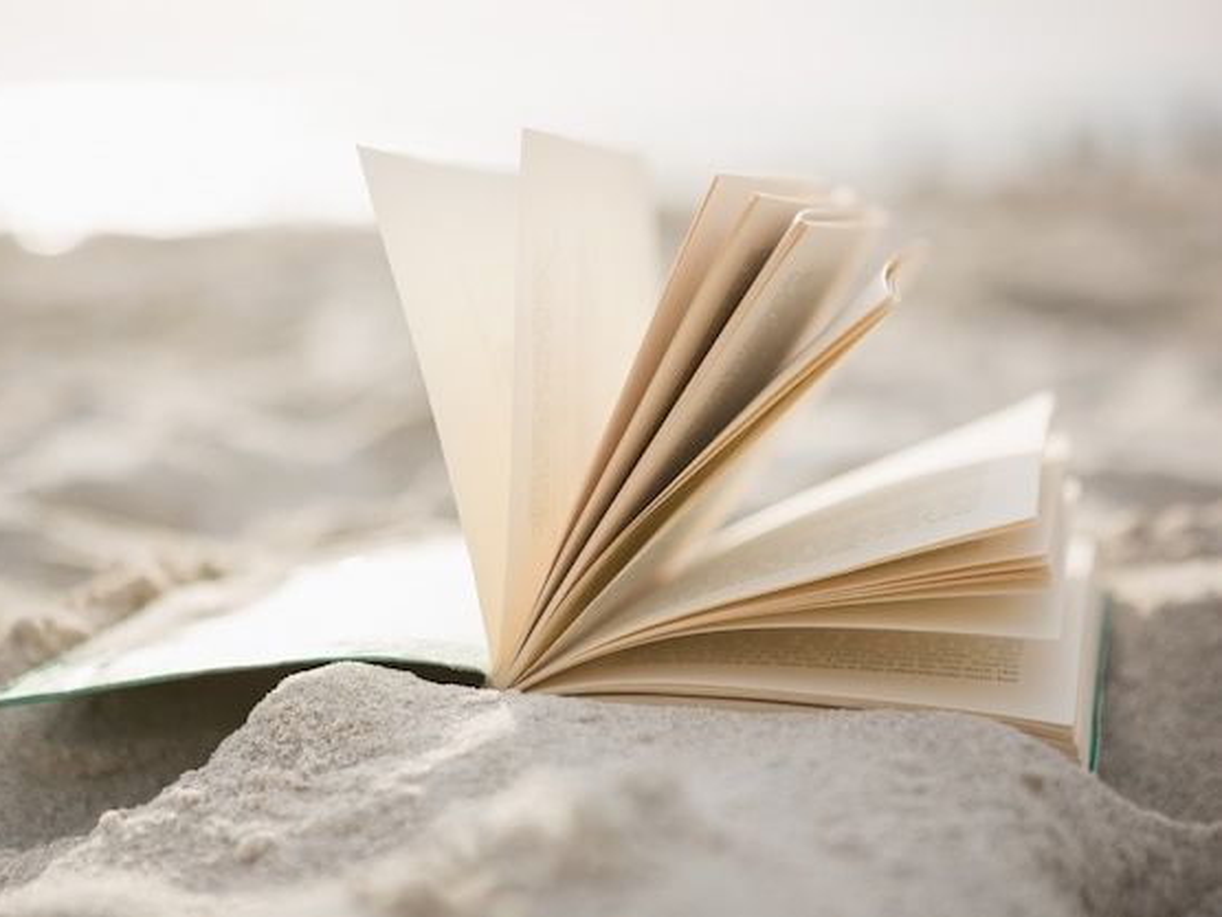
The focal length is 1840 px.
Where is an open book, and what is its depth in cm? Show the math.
Position in the image: (667, 467)
Opposite edges: (7, 687), (1089, 555)
Size in the image = sqrt((1089 - 7)^2 + (687 - 555)^2) = 1090 px
Real size ≈ 25.0 cm
Distance = focal length * real size / size in the image = 1840 * 25.0 / 1090 = 42.2 cm
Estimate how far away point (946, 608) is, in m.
0.415
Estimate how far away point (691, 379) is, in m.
0.414
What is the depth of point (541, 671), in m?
0.413
